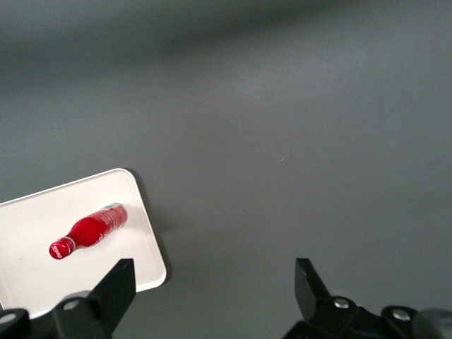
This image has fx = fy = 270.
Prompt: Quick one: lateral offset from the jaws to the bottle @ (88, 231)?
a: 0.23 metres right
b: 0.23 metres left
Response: b: 0.23 metres left

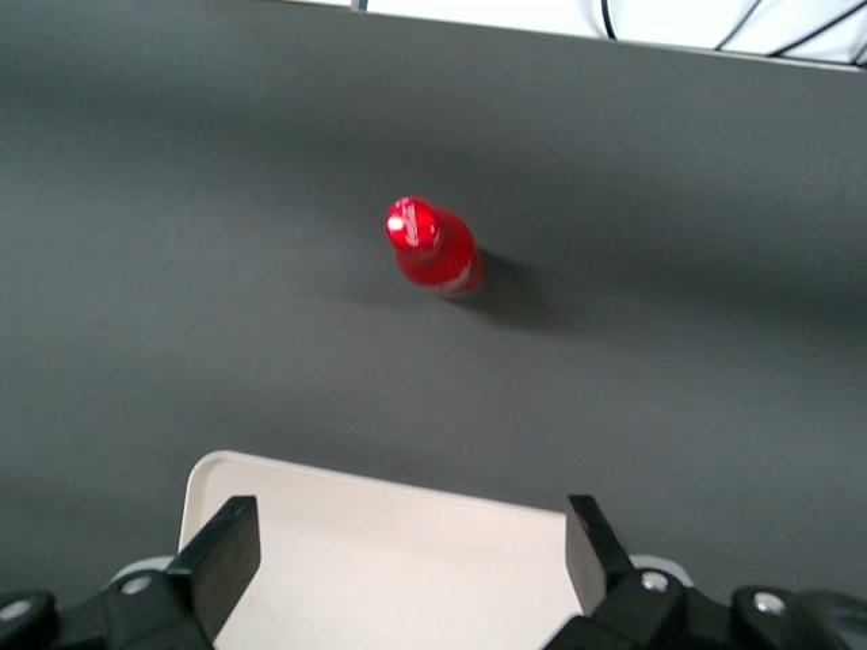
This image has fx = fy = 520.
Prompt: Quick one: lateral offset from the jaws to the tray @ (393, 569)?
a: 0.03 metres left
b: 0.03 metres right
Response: a: 0.03 metres left

